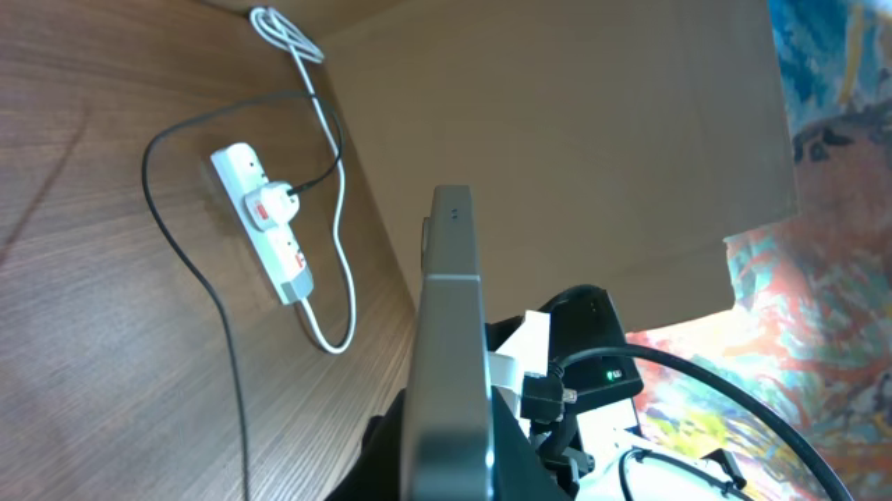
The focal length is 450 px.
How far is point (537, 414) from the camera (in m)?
0.170
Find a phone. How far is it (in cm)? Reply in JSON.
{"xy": [449, 320], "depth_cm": 7.9}
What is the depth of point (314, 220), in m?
0.700
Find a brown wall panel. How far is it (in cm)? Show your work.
Location: (559, 125)
Edge pixels: (363, 164), (790, 164)
Size in the image = 790 - 363 = 427 px
Physical size ≈ 81.1 cm
Distance from the camera = focal length * physical size / size in the image = 450 * 81.1 / 427 = 85.5 cm
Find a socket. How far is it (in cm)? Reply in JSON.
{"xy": [273, 234], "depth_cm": 55.1}
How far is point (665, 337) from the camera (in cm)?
224.5
